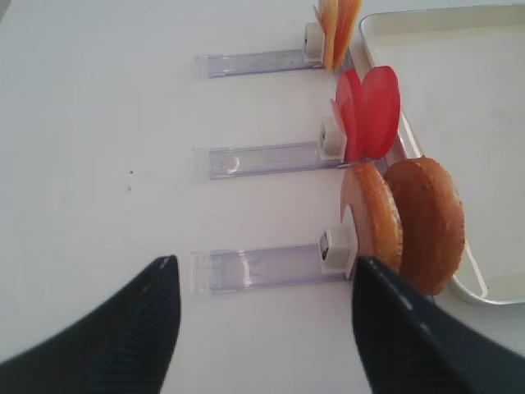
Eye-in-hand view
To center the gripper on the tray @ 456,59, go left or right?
right
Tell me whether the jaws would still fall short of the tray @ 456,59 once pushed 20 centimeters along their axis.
yes
